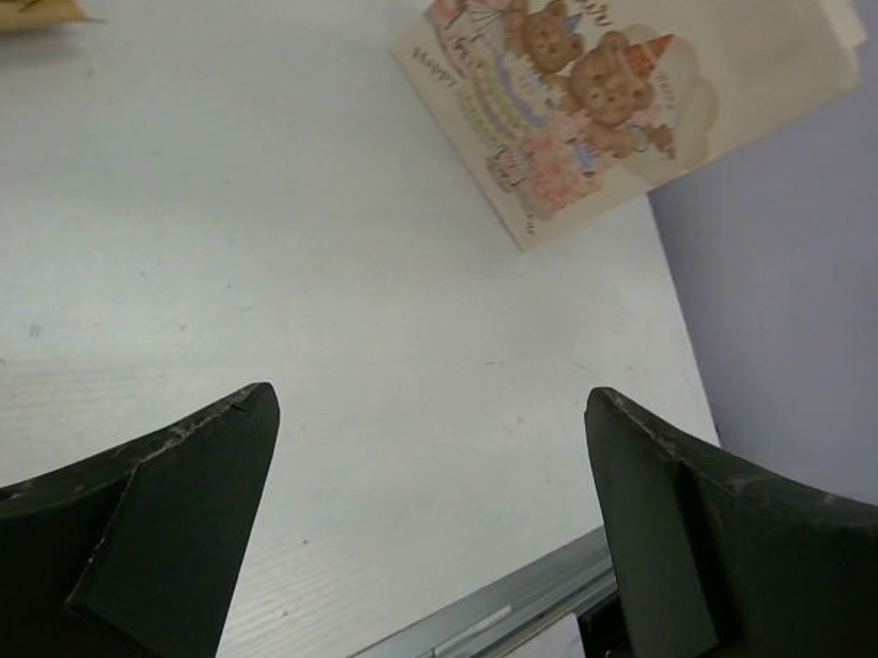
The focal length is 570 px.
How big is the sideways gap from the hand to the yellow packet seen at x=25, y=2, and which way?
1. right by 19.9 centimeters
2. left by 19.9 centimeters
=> 2
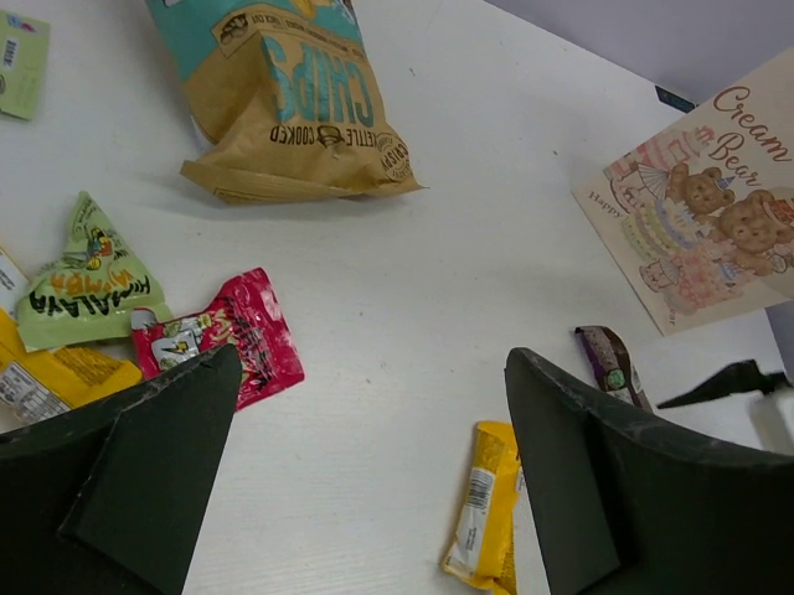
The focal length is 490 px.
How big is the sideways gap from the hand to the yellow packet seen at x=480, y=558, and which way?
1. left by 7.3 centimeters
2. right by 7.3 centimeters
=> 2
